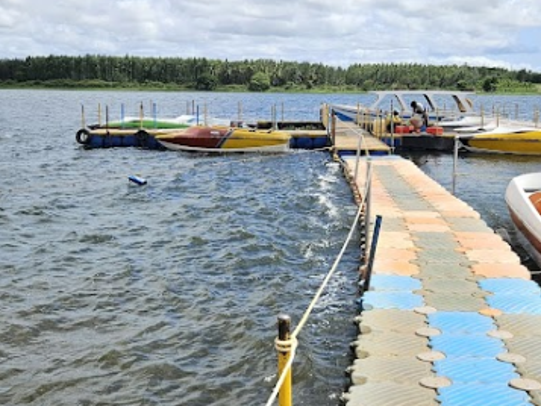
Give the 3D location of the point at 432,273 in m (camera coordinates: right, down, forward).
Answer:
(2.39, 1.04, 10.65)

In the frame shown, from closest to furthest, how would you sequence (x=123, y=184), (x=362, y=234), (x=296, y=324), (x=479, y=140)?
1. (x=296, y=324)
2. (x=362, y=234)
3. (x=123, y=184)
4. (x=479, y=140)

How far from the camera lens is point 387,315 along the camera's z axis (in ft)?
28.8

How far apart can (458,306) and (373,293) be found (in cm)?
117

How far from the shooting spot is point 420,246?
40.9 feet

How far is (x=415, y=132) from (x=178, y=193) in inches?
649

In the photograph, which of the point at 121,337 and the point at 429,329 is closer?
the point at 429,329

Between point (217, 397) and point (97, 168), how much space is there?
2471cm

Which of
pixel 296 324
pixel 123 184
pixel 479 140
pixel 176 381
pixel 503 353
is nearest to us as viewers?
pixel 503 353

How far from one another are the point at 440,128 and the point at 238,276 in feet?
92.4

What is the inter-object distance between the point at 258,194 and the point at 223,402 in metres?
16.2

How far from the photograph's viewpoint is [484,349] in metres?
7.63

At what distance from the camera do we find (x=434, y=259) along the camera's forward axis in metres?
11.5

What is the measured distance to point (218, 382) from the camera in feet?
29.2

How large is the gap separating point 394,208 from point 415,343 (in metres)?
8.68

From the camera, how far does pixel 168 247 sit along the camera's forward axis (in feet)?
53.7

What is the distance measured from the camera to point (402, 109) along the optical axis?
4300 cm

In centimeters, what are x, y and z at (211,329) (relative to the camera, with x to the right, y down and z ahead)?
(-85, 185, 1082)

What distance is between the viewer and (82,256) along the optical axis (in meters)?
15.5

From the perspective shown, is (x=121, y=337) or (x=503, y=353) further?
(x=121, y=337)

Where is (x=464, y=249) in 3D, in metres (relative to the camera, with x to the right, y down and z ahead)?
(3.30, 0.79, 12.25)

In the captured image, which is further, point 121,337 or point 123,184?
point 123,184

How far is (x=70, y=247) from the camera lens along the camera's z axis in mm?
16473
